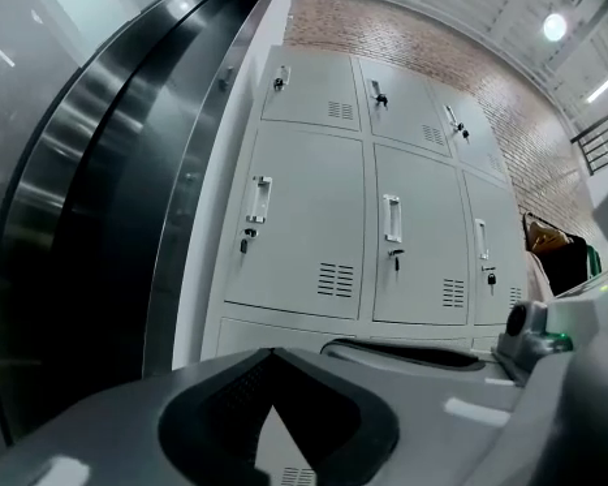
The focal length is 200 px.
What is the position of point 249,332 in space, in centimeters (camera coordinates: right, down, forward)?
(-9.7, 16.6, 32.8)

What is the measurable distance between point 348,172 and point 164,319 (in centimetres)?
44.4

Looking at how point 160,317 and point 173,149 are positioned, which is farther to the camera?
point 173,149

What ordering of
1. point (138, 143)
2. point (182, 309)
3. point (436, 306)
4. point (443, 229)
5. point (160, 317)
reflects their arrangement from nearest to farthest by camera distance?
point (160, 317), point (138, 143), point (182, 309), point (436, 306), point (443, 229)

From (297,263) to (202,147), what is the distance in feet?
0.849

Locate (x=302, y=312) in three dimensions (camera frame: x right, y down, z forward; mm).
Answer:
(0, 127, 350)

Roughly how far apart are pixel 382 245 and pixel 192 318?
39.8cm

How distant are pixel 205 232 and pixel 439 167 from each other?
60.1cm

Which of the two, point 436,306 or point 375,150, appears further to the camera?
point 375,150

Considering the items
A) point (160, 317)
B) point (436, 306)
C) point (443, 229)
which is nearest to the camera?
point (160, 317)

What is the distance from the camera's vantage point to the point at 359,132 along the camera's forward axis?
0.473 metres

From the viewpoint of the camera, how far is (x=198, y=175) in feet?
0.855

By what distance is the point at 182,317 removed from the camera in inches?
10.73

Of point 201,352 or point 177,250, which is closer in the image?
point 177,250

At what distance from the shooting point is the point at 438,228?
434 mm

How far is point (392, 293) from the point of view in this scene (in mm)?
381

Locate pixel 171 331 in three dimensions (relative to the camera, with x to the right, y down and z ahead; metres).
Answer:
(-0.177, 0.121, 0.212)

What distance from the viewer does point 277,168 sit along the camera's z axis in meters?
0.416

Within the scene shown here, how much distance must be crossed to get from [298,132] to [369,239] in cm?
29.8

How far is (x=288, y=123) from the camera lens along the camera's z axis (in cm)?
45.4

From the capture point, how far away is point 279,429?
287 millimetres

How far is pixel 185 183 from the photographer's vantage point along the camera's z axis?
229mm

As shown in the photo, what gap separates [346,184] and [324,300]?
249 millimetres
